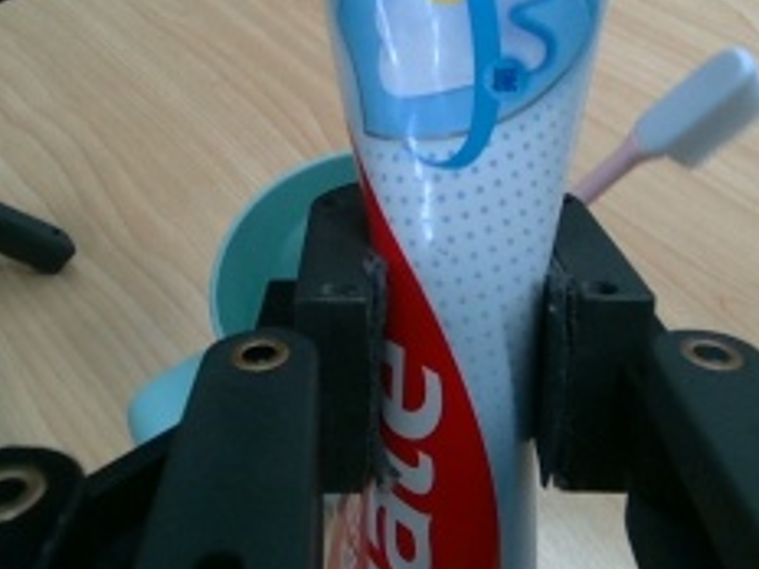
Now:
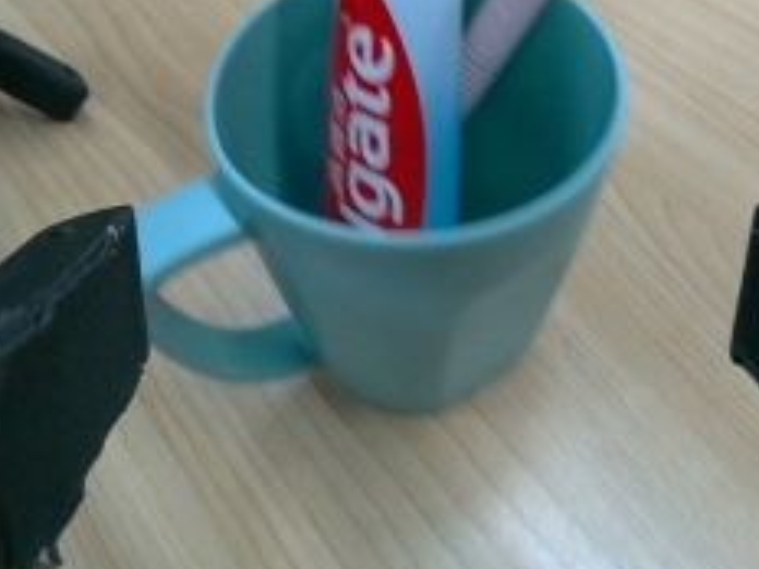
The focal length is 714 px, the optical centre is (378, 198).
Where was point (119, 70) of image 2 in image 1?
[101, 220]
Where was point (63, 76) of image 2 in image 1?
[52, 237]
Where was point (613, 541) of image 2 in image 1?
out of view
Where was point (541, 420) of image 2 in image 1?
hidden
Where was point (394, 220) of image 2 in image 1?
hidden
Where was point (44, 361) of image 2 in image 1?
on the gripper
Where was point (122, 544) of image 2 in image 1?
out of view
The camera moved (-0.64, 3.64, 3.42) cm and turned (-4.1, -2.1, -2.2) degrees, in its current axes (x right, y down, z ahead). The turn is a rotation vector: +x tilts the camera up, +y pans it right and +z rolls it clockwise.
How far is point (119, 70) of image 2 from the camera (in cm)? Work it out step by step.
Same point in image 1: (101, 220)
Lens distortion: small
Corrected for the turn = (101, 220) rotated by (4.1, 2.1, 2.2) degrees = (131, 159)
Disparity in y = 159 - 70 = 89 px
Pixels from centre = 159 - 198 = -39 px
Depth = (focal length × move down - pixels from centre × move ahead) / disparity = (714 × 3.64 - (-39) × 3.42) / 89 = (2598.96 - (-133.38)) / 89 = 2732.34 / 89 = 30.7 cm
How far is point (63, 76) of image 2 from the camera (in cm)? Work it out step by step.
Same point in image 1: (52, 237)
Lens distortion: small
Corrected for the turn = (52, 237) rotated by (4.1, 2.1, 2.2) degrees = (83, 174)
Disparity in y = 174 - 76 = 98 px
Pixels from centre = 174 - 198 = -24 px
Depth = (focal length × move down - pixels from centre × move ahead) / disparity = (714 × 3.64 - (-24) × 3.42) / 98 = (2598.96 - (-82.08)) / 98 = 2681.04 / 98 = 27.4 cm
